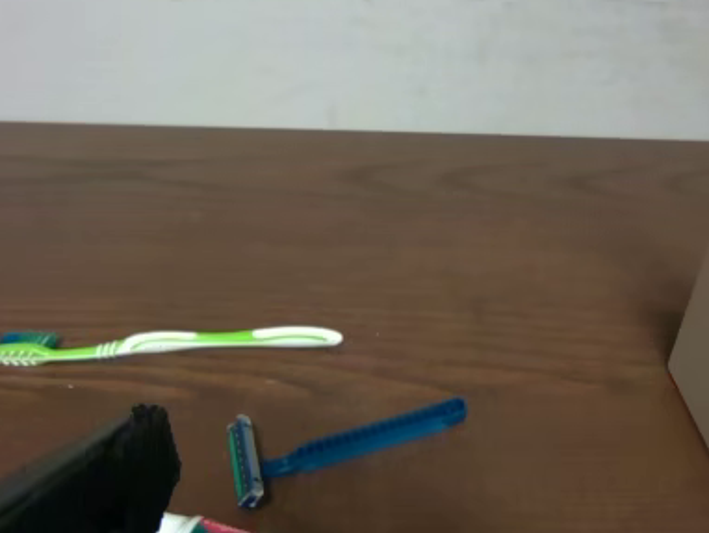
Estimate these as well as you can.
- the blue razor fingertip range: 8.6 inches.
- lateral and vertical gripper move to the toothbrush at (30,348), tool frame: Left: 9.0 inches / down: 5.4 inches.
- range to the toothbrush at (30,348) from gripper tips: 13.0 inches.
